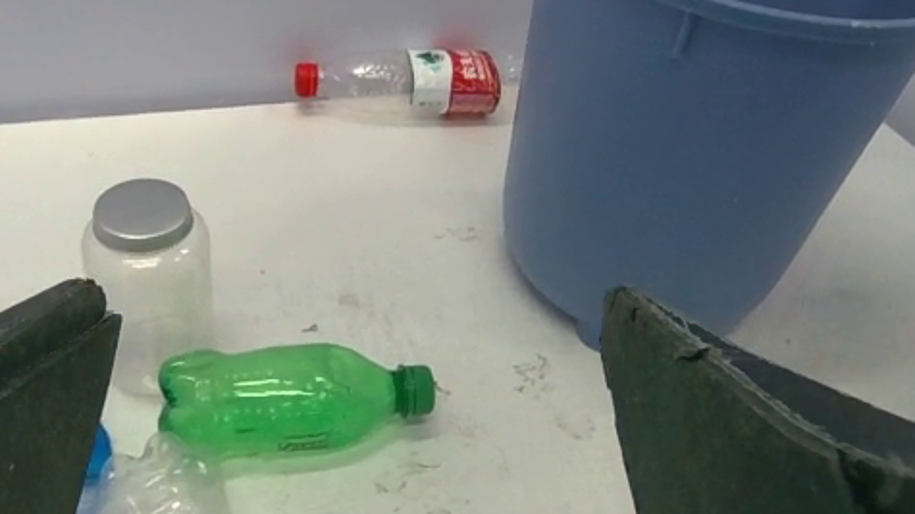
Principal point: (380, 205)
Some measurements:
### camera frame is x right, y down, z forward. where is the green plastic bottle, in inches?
(-2.1, 4.4, 18.4)

